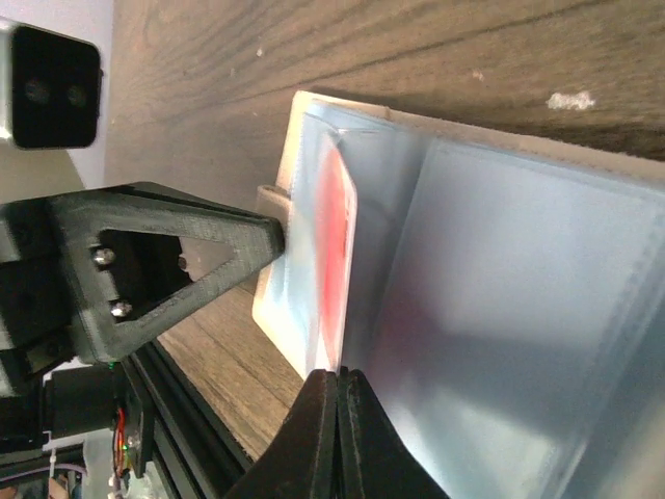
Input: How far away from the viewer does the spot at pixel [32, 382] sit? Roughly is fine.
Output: around 14 centimetres
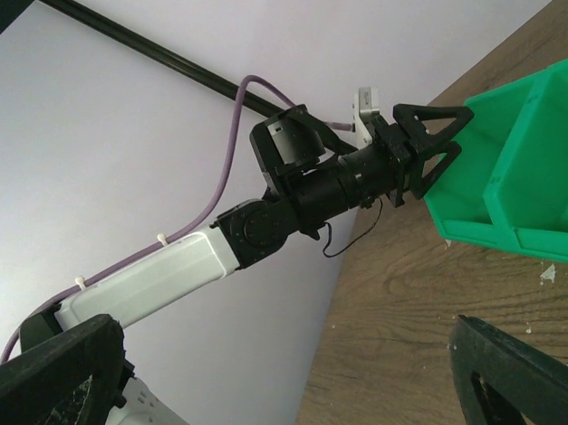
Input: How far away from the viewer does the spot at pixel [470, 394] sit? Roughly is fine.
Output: around 8 centimetres
